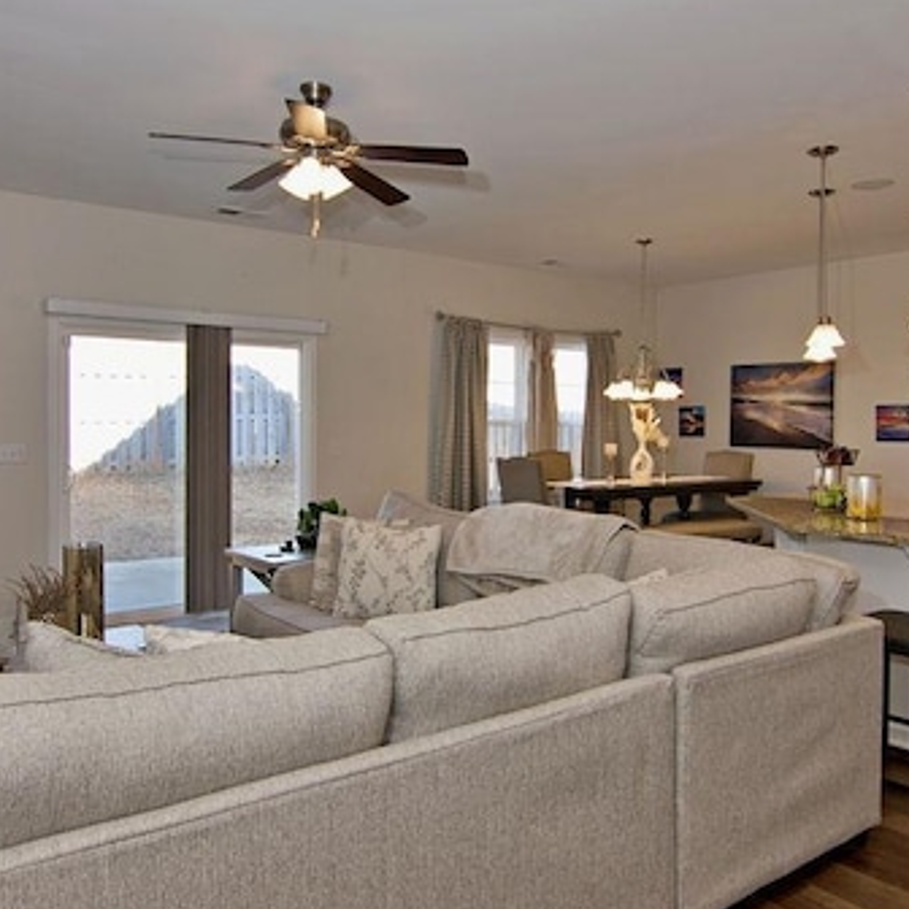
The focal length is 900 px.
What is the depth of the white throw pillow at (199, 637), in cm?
207.6
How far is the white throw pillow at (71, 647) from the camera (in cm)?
188.8
